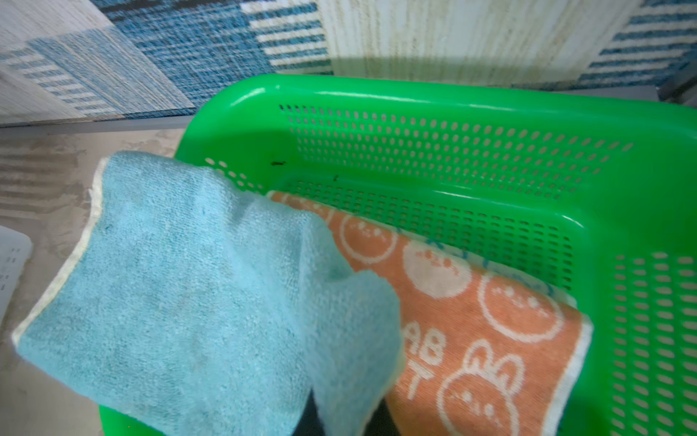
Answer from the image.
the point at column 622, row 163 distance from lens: 15.9 cm
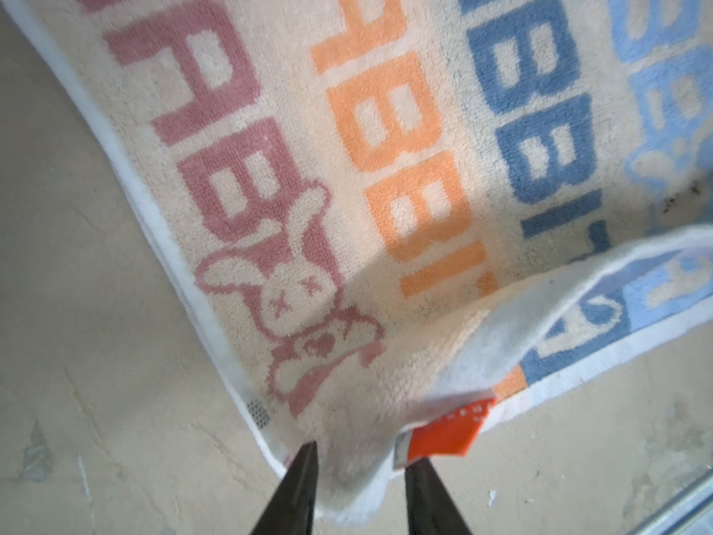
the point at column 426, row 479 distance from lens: 7.4 cm
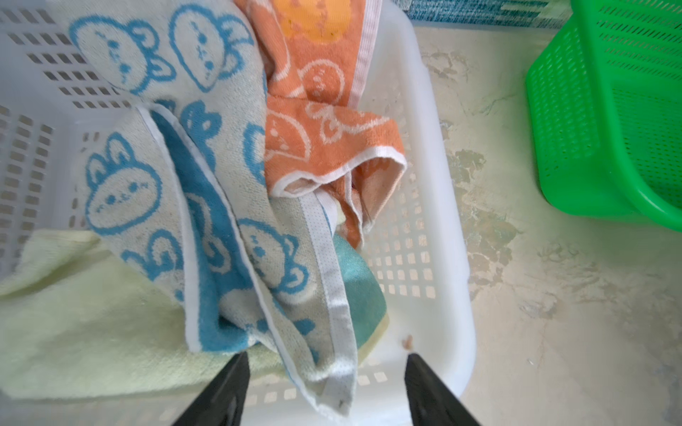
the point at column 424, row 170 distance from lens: 15.8 cm
